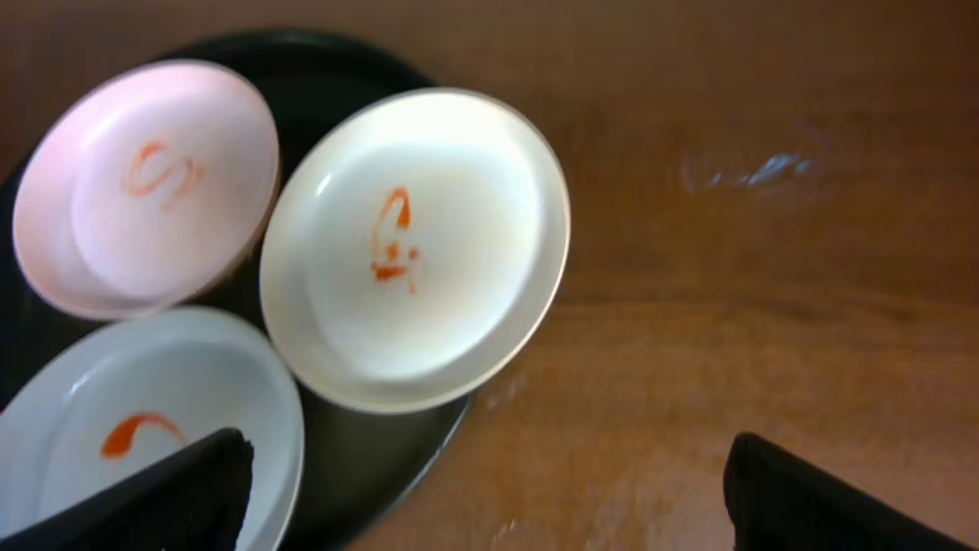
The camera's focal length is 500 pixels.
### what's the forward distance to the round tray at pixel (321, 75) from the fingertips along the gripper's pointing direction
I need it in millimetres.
323 millimeters

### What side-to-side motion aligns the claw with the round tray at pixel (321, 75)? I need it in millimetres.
left: 124 millimeters

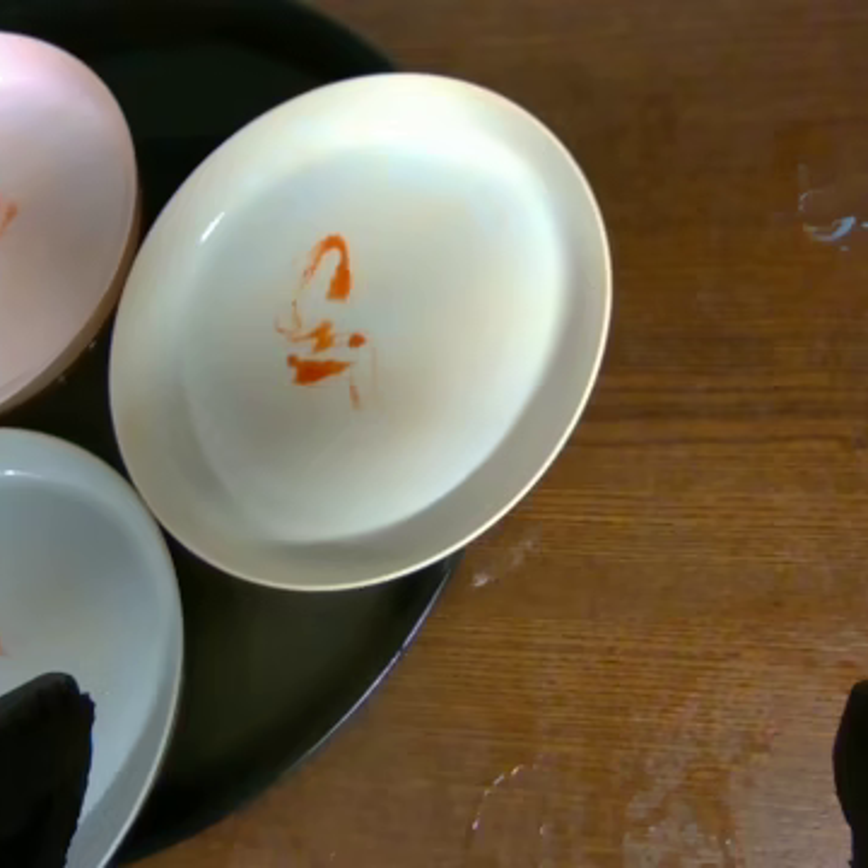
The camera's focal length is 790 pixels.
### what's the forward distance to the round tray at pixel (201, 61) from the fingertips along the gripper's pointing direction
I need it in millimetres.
319 millimeters

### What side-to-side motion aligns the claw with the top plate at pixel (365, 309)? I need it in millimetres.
left: 35 millimeters

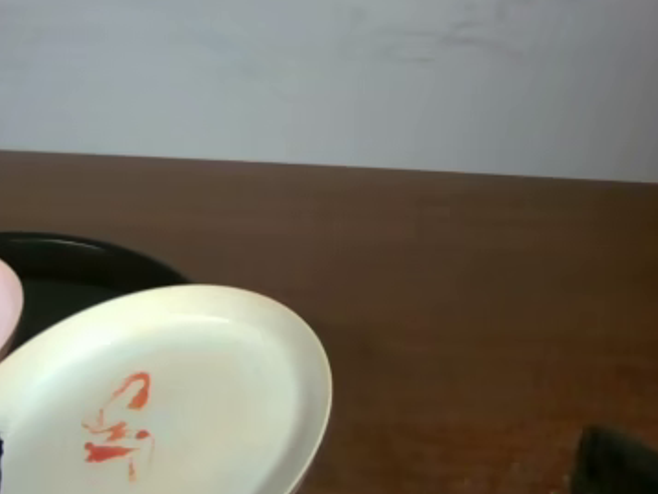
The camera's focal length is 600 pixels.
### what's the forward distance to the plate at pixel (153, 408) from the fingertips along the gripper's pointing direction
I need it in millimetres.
165 millimeters

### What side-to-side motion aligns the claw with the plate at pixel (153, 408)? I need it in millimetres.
left: 66 millimeters

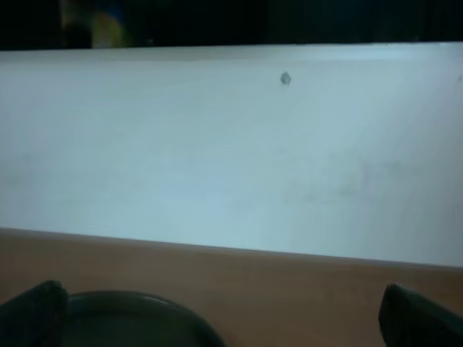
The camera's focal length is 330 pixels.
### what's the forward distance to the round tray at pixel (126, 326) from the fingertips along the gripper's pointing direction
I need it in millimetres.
255 millimeters

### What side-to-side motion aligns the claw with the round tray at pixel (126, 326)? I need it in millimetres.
left: 133 millimeters

